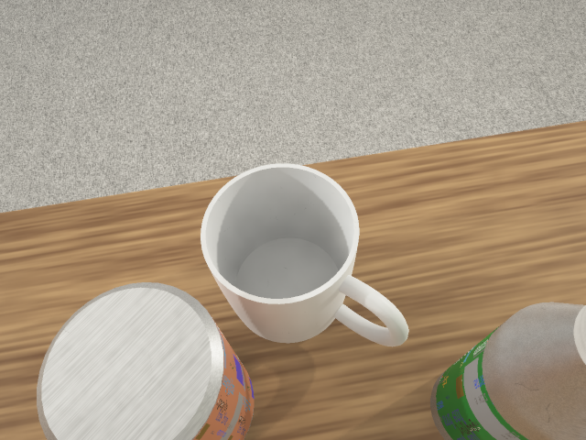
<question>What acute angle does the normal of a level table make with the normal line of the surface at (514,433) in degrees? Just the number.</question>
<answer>90</answer>
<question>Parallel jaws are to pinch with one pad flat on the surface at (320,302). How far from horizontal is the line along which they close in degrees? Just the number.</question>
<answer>1</answer>
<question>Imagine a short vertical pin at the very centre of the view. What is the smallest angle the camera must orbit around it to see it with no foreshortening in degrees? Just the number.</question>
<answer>61</answer>
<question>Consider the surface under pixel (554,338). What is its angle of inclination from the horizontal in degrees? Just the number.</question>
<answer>68</answer>
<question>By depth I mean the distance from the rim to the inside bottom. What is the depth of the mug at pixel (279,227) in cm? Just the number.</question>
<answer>8.1</answer>
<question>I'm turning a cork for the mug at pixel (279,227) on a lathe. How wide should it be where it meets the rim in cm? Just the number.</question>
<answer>7.6</answer>
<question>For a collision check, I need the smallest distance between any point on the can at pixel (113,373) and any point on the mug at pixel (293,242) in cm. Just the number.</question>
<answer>1.6</answer>
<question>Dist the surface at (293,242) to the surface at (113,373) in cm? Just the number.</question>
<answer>16.6</answer>
